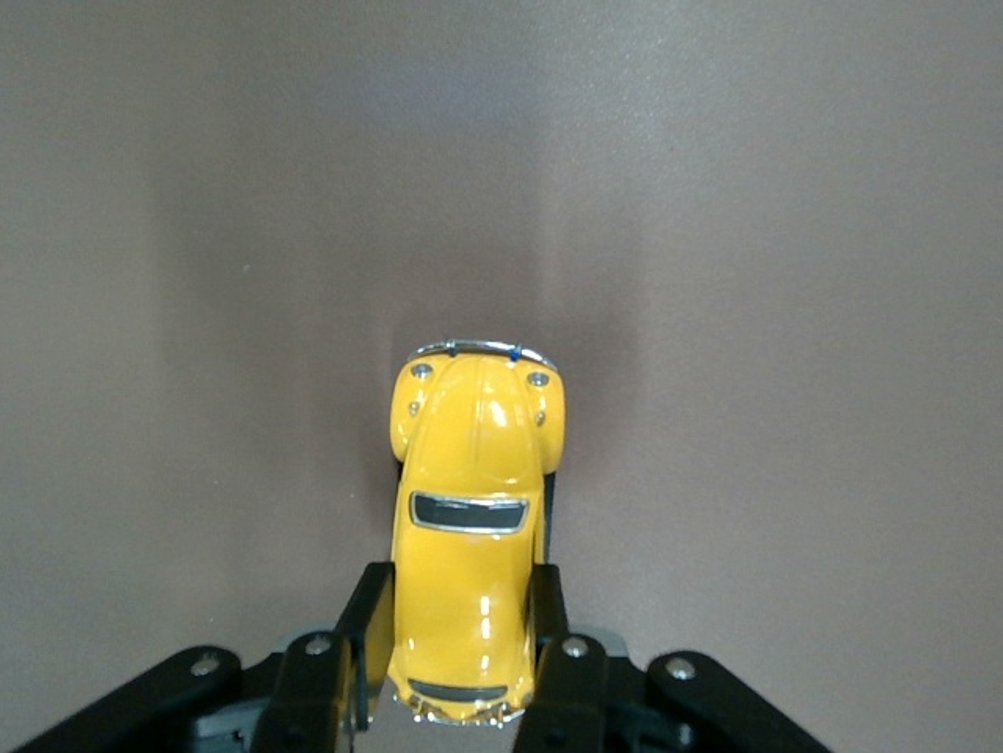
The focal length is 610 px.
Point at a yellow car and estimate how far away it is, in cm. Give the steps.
Location: (478, 403)
Opposite edges: (393, 532), (547, 533)
Apparent span = √((547 - 393)² + (533 - 532)²) = 154 px
Actual span ≈ 4.0 cm
Depth = focal length × actual span / apparent span = 610 × 4.0 / 154 = 15.8 cm
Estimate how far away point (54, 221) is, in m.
0.174
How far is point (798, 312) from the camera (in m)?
0.172
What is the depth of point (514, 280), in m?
0.173
